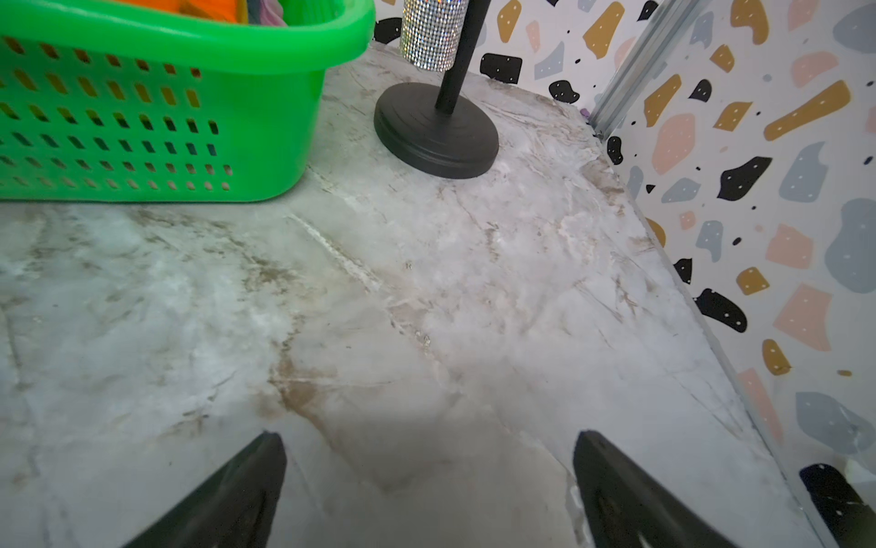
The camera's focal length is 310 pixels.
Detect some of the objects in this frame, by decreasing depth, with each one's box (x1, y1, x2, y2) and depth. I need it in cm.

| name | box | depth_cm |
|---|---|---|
| black round-base stand | [374, 0, 499, 179] | 24.5 |
| silver rhinestone cup | [400, 0, 469, 71] | 18.7 |
| green plastic basket | [0, 0, 375, 201] | 10.8 |

